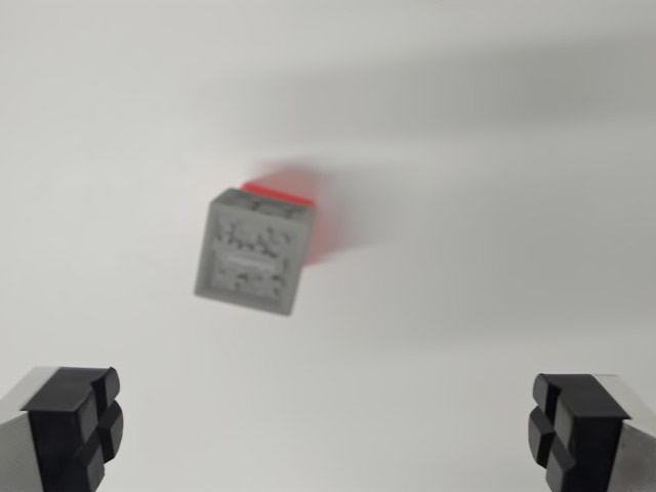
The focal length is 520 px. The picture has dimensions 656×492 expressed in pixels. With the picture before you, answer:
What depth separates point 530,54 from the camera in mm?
351

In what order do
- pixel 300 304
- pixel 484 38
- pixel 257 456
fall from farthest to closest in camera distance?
pixel 257 456 → pixel 300 304 → pixel 484 38

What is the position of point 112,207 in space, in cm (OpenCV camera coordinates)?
(-16.4, -2.9, 38.0)

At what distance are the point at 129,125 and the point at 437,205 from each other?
0.738 ft

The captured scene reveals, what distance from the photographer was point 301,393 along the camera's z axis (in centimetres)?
41.4

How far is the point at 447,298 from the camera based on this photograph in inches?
15.47

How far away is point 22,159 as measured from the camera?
37.3 cm

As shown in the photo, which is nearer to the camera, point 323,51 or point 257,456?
point 323,51

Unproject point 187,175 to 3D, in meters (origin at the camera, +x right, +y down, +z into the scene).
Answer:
(-0.108, -0.052, 0.373)

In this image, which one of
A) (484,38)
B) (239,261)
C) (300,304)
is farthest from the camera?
(300,304)

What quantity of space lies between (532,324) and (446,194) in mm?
122

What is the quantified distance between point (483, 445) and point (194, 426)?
23.5cm

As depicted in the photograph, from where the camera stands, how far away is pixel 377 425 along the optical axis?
1.378 ft

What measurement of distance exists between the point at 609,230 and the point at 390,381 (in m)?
0.198

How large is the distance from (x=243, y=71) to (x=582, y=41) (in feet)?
0.749

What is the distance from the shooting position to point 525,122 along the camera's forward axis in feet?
1.186

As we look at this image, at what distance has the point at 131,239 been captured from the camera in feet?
1.265

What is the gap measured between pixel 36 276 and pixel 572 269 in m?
0.400

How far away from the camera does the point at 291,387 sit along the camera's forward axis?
41.3 cm

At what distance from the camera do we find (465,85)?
1.169ft

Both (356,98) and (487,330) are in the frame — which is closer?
(356,98)

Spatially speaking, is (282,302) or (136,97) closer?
(282,302)

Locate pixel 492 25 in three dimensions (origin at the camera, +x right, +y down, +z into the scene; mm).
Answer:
(103, -148, 347)
